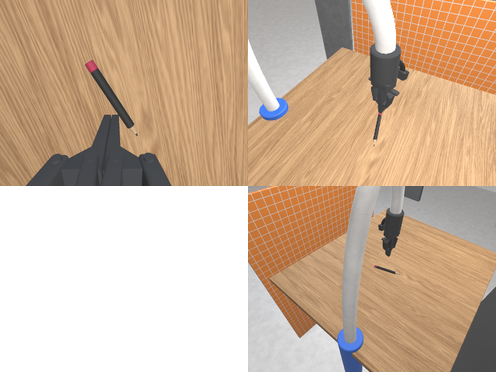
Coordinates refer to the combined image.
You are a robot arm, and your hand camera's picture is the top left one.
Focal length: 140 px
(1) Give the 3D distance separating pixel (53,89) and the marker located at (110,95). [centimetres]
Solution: Around 8.3 centimetres.
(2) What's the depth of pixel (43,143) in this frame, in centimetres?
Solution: 21.9 centimetres or so.
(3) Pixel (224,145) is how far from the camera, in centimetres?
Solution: Close to 22.5 centimetres.
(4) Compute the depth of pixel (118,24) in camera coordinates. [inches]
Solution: It's about 6.7 inches away.
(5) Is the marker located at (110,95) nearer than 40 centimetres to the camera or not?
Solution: Yes
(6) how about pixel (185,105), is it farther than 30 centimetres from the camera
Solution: No
